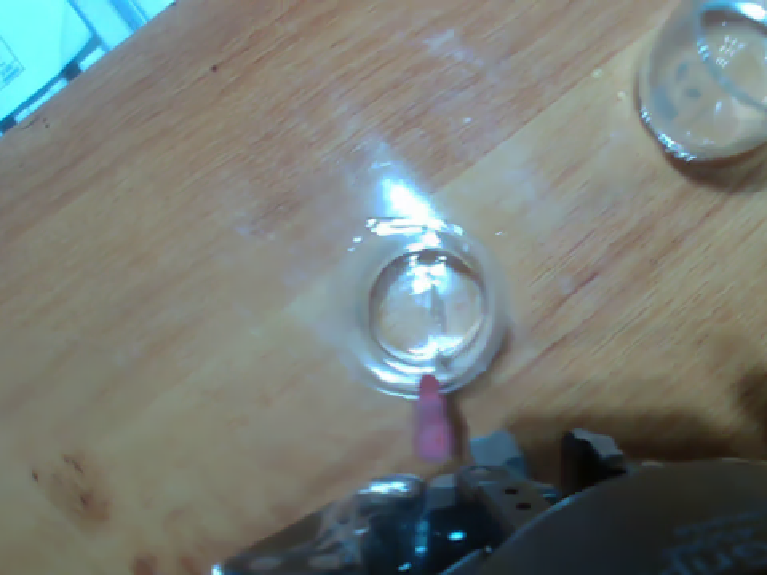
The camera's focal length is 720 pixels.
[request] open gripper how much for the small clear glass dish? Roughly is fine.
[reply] ~86 millimeters.
